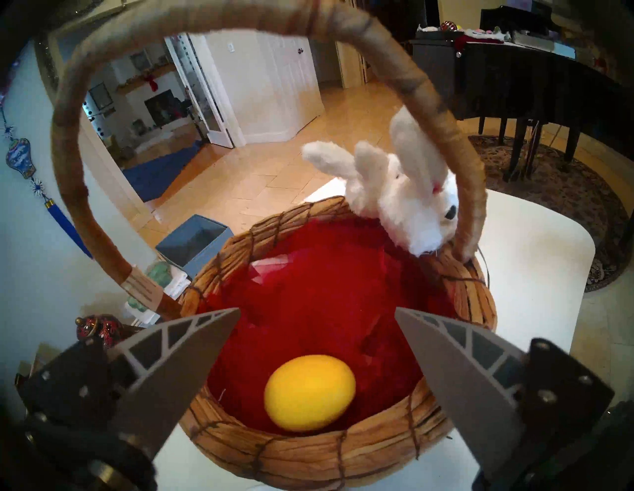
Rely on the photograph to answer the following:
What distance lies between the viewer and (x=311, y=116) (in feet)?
11.05

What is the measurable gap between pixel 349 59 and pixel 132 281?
197.96 inches

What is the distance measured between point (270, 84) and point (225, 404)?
314.1 centimetres

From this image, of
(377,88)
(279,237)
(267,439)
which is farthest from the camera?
(377,88)

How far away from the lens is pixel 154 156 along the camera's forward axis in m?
4.11

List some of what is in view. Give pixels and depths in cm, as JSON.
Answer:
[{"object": "yellow egg", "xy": [310, 400], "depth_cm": 11.9}]

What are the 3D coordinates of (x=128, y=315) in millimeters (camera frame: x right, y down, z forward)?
(-1001, 364, 1144)

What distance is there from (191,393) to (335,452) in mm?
70

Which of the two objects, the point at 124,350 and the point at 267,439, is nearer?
the point at 124,350

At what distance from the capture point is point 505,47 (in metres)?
0.63

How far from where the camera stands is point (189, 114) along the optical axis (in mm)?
3604

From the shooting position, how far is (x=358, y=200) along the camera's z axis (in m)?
0.19

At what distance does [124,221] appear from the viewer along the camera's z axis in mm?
1111

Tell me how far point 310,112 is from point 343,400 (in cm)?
378.8

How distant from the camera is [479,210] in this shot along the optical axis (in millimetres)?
120

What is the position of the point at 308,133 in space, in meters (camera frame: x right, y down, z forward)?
(-0.107, -1.475, 3.052)

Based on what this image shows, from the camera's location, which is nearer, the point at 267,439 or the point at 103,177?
the point at 267,439

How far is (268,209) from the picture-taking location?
1.97 meters
